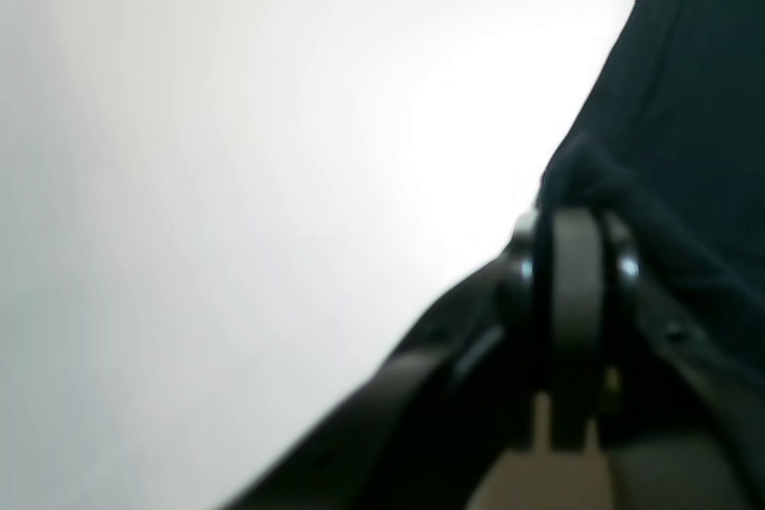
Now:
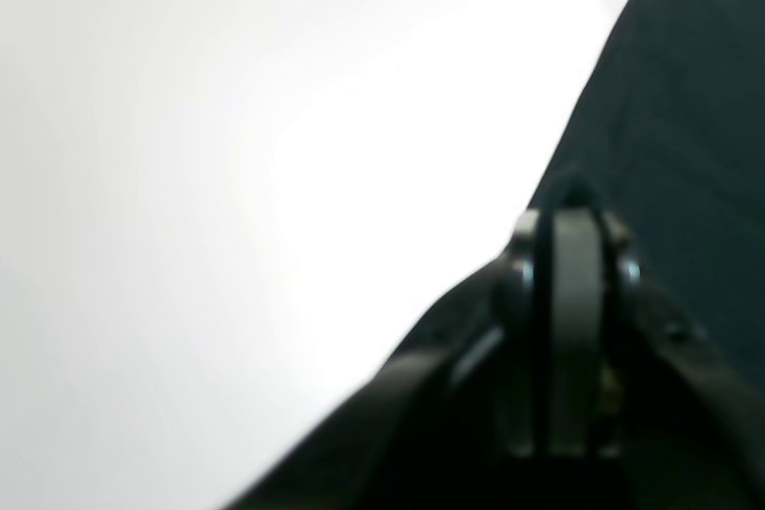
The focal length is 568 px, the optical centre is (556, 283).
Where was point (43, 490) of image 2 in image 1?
[337, 70]
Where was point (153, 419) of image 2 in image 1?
[398, 31]
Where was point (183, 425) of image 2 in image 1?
[420, 35]
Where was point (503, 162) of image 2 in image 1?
out of view
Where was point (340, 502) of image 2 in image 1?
on the gripper
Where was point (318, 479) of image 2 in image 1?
on the gripper
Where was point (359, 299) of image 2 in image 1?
out of view
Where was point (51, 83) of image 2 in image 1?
out of view
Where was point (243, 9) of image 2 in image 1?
out of view
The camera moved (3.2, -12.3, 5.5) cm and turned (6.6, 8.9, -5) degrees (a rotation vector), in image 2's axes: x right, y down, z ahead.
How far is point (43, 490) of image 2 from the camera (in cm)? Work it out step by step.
In image 1: (337, 70)
Lens distortion: too large to triangulate
Depth ~ 15.4 cm
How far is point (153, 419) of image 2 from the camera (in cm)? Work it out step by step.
In image 1: (398, 31)
Lens distortion: small
With the camera's turn undone = (398, 31) rotated by (-6.6, -8.9, 5) degrees = (328, 78)
Parallax in y = 78 - 419 = -341 px
Pixels from centre = 78 - 283 = -205 px
Depth = (focal length * move down - pixels from centre * move ahead) / parallax = (568 * (-12.3) - (-205) * 5.5) / (-341) = (-6986.4 - (-1127.5)) / (-341) = -5858.9 / (-341) = 17.2 cm
